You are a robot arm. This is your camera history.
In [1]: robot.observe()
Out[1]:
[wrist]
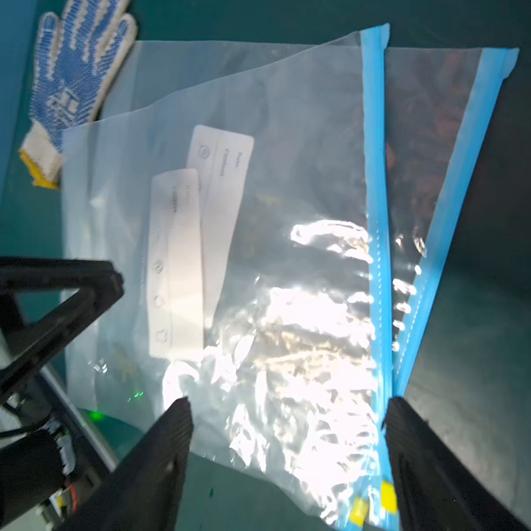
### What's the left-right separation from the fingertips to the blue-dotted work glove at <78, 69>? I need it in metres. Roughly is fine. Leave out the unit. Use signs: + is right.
-0.22

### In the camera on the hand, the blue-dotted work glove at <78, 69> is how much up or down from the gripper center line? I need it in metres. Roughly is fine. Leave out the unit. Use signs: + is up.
+0.11

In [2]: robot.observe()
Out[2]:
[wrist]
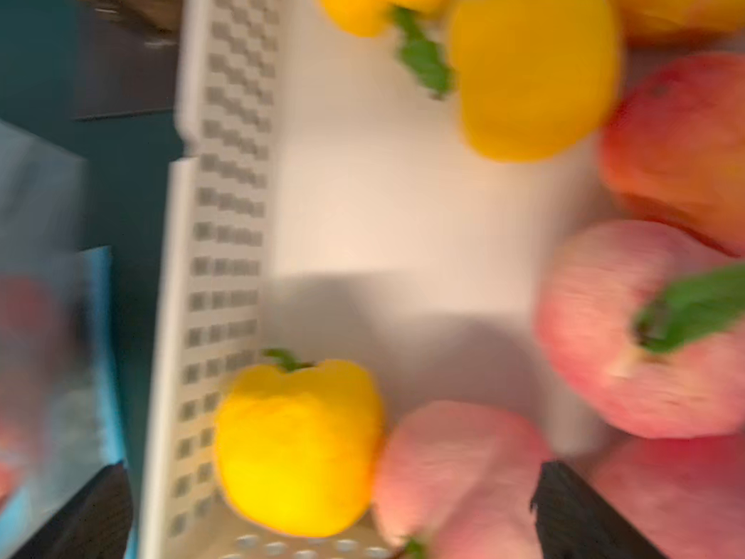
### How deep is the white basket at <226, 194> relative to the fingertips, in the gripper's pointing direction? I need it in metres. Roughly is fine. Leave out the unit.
0.15

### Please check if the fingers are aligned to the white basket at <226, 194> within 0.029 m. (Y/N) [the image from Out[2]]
N.

